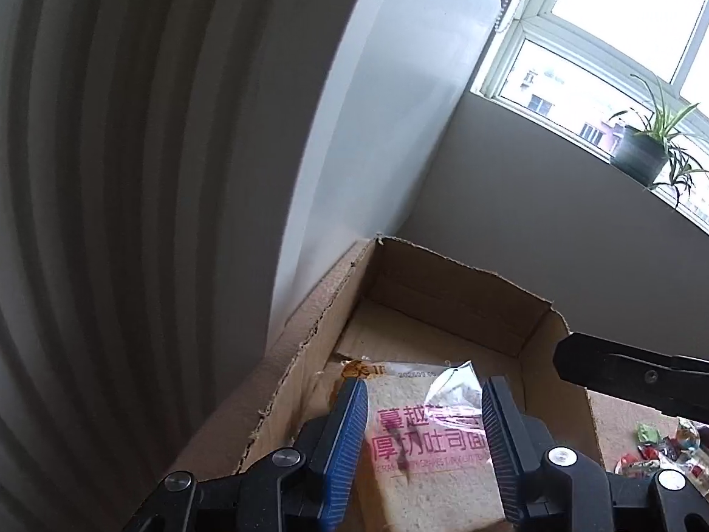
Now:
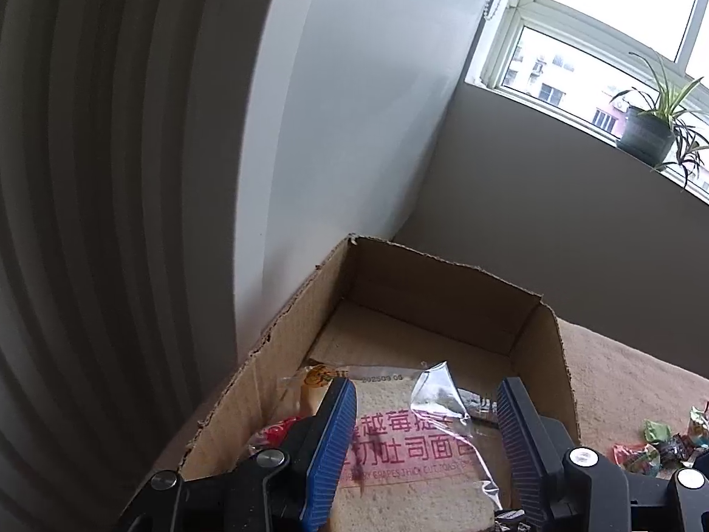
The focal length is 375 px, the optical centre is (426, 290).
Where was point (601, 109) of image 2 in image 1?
[589, 123]
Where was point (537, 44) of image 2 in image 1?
[533, 56]
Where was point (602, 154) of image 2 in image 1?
[598, 171]
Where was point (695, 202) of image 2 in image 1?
[684, 222]
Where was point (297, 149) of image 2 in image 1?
[339, 148]
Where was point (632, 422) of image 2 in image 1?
[626, 424]
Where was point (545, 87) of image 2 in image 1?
[534, 97]
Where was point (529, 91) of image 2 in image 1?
[520, 101]
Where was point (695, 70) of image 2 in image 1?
[691, 94]
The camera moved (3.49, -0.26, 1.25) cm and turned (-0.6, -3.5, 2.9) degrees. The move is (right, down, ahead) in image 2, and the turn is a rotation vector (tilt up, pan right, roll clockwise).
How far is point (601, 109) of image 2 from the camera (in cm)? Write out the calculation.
Same point in image 1: (589, 123)
Lens distortion: too large to triangulate
Depth by eye ≈ 129.4 cm
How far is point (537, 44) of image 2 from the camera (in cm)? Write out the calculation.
Same point in image 1: (533, 56)
Lens distortion: too large to triangulate
Depth by eye ≈ 121.6 cm
